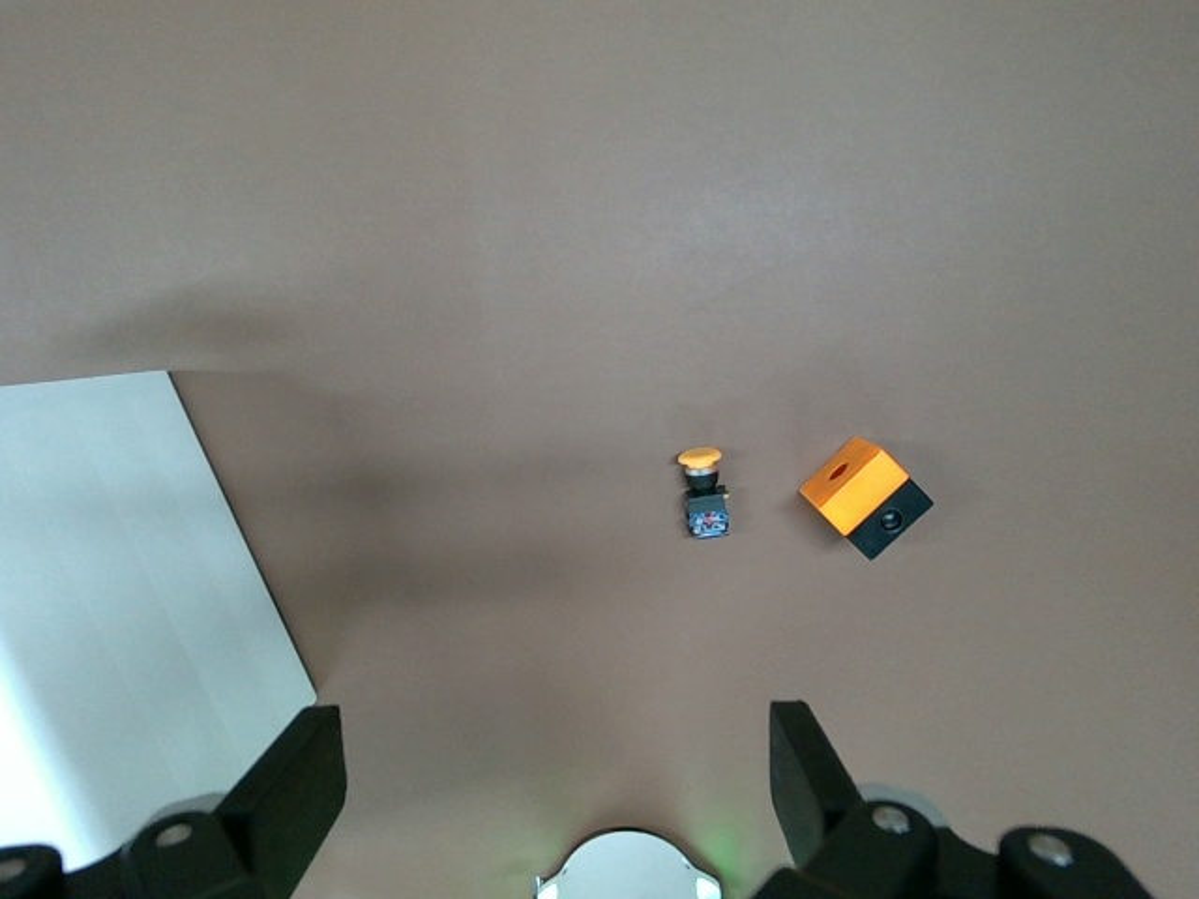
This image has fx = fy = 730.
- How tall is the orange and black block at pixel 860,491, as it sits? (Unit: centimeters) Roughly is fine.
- Around 7 centimeters
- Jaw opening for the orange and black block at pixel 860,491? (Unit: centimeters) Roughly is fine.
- Around 8 centimeters
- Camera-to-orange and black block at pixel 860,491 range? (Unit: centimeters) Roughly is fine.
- Around 59 centimeters
